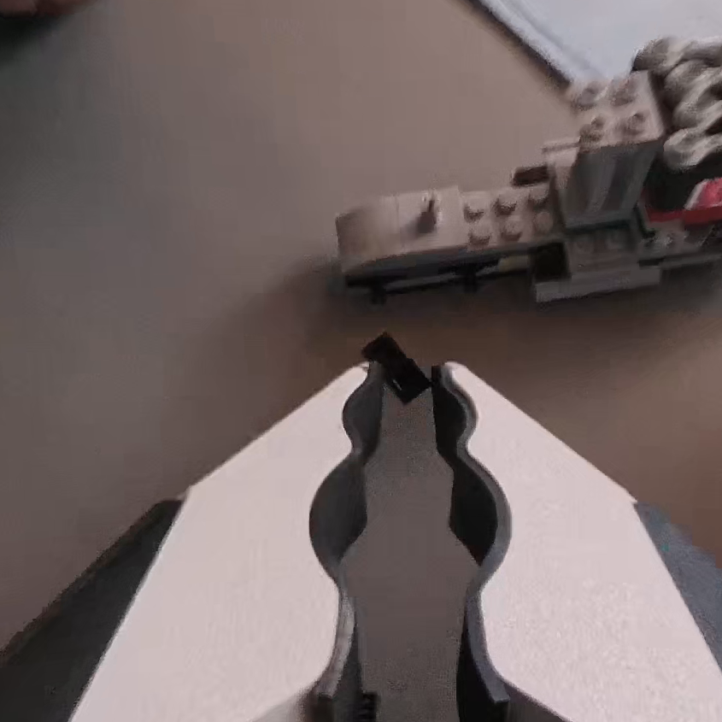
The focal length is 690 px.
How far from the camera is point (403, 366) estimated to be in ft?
0.592

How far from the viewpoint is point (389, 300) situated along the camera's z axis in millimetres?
191

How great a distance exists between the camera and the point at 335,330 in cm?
19.0

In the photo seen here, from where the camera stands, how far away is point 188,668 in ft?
0.231

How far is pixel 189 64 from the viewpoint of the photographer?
0.233 m

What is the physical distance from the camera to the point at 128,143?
22.5 centimetres

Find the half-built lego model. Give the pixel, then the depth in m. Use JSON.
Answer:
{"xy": [600, 185], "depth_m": 0.154}

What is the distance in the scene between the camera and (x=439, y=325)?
7.31 inches

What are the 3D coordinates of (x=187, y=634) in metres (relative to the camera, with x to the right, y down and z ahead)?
(-0.019, 0.031, 0.075)

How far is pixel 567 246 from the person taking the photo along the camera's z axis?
0.558ft
